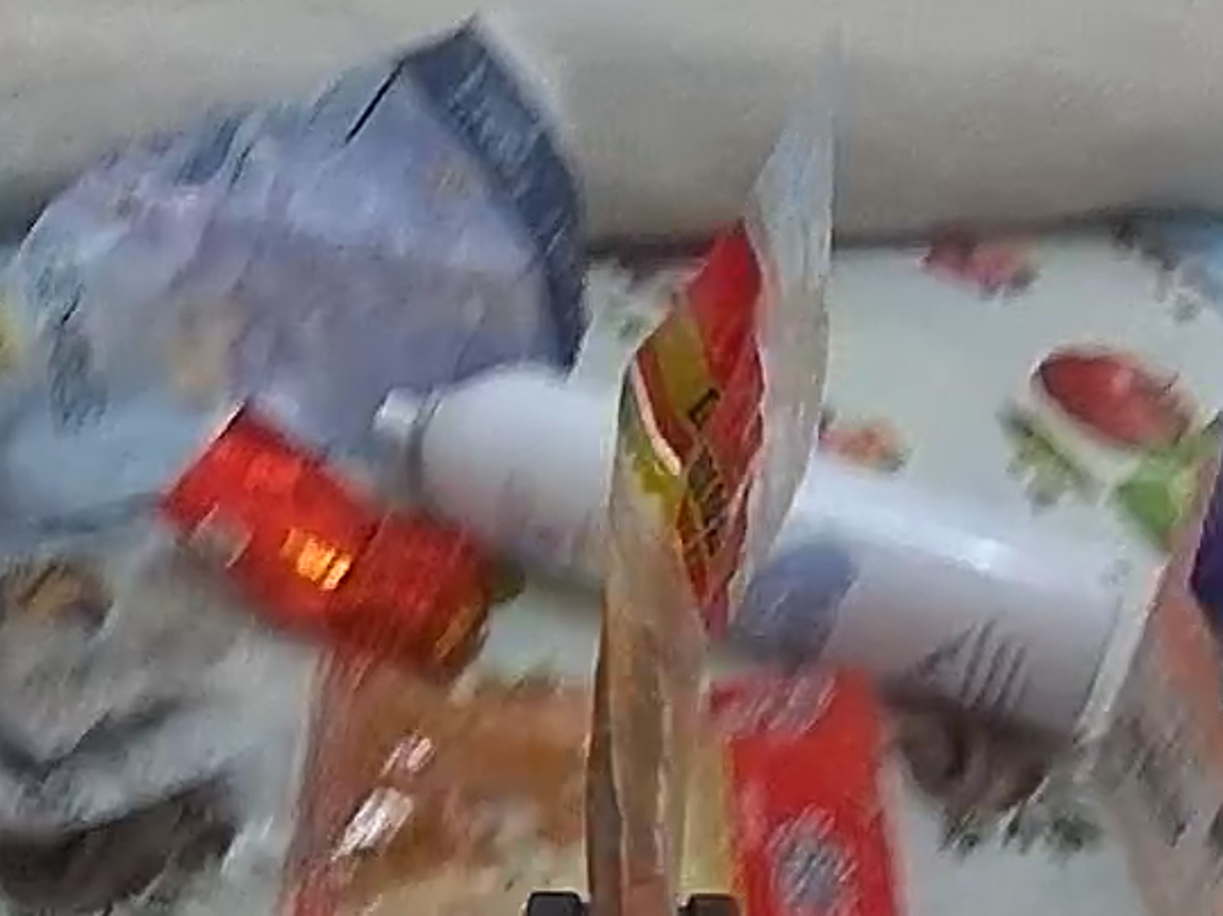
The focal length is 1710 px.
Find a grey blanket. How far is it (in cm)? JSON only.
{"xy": [178, 26], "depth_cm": 63.2}
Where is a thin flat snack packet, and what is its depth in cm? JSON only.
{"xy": [710, 451], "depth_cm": 14.7}
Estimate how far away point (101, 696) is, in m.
0.421
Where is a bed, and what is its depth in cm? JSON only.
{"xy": [1094, 312], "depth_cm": 71.3}
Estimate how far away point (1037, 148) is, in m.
0.732
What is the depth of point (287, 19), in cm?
64.2
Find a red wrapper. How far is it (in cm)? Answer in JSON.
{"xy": [326, 548], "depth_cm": 50.2}
